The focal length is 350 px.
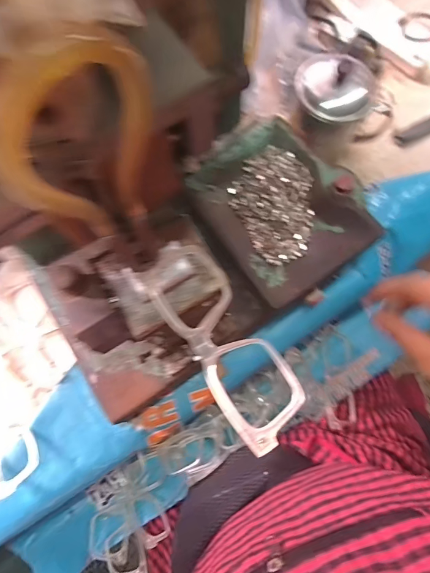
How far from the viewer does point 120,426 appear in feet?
1.279

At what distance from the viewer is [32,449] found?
1.196 feet

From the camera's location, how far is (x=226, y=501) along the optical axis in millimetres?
373

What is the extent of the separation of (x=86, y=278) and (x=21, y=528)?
12.36 inches

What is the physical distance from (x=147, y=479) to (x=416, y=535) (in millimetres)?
333

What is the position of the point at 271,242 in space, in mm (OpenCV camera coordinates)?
(61, -48, 381)

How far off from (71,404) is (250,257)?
25.8 centimetres

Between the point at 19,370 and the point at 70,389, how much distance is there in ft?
0.234

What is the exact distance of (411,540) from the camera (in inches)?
8.71

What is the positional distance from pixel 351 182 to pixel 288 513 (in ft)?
1.081

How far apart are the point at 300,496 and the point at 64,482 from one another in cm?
25.0

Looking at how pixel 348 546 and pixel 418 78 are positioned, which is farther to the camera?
pixel 418 78

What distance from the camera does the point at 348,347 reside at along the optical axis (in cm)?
51.8

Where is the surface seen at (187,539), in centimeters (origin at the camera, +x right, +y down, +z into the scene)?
(-3.0, 28.0, 38.7)

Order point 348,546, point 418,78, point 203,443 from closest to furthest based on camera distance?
1. point 348,546
2. point 203,443
3. point 418,78

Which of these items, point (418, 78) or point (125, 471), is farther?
point (418, 78)

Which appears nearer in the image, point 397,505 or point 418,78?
point 397,505

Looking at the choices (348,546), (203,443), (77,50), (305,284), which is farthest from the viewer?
(203,443)

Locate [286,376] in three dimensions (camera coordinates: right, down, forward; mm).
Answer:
(43, 54, 212)

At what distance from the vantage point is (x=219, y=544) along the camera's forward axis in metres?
0.301

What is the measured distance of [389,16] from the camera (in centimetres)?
56.0

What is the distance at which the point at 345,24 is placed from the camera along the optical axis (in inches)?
20.73

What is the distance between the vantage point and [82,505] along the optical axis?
1.501 ft
